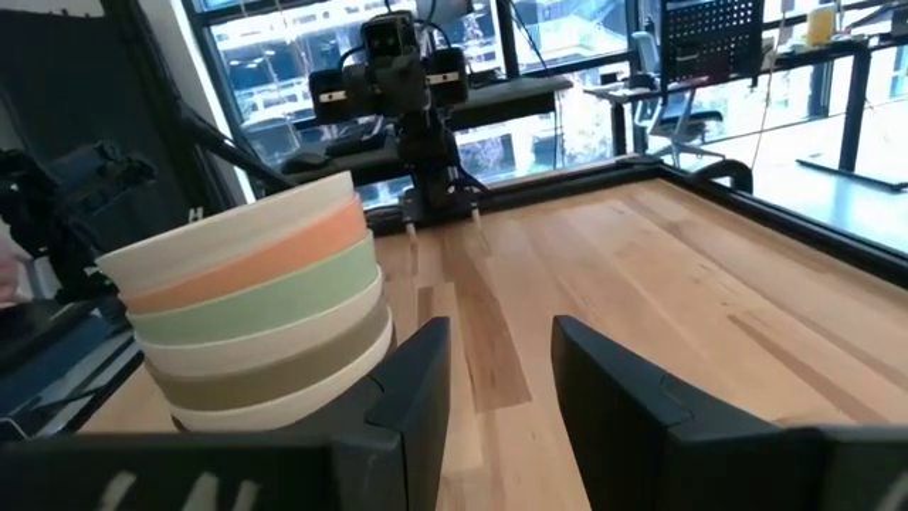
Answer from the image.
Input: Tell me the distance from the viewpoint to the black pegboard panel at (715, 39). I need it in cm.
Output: The camera is separated from the black pegboard panel at (715, 39) by 214.1cm.
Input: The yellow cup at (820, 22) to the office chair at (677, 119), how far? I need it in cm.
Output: The 3D distance between the yellow cup at (820, 22) and the office chair at (677, 119) comes to 104.9cm.
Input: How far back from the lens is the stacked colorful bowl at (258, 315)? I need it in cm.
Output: In camera coordinates, the stacked colorful bowl at (258, 315) has a depth of 23.3cm.
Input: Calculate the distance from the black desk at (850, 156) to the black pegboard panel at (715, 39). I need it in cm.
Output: The 3D distance between the black desk at (850, 156) and the black pegboard panel at (715, 39) comes to 146.3cm.
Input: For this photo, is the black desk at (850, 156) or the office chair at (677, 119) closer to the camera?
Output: Of the two, the black desk at (850, 156) and the office chair at (677, 119), the one nearest the camera is the black desk.
